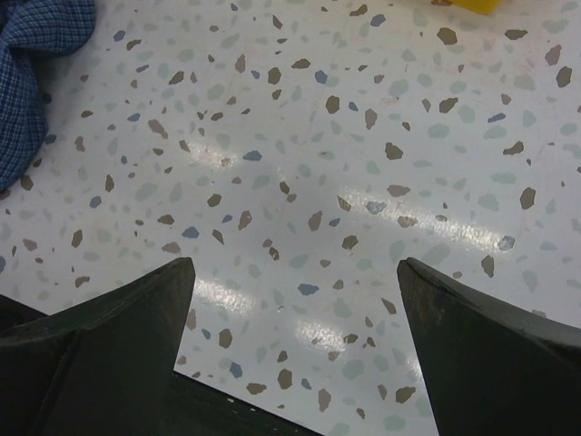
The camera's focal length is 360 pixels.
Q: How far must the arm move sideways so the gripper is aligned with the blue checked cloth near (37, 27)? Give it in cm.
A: Looks like 26.5 centimeters left.
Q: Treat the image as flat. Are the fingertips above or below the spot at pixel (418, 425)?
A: The fingertips appear above the spot at pixel (418, 425) in the image.
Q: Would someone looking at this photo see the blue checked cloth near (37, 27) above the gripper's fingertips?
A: Yes.
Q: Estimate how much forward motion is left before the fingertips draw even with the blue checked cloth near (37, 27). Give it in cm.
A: Something like 30.3 centimeters.
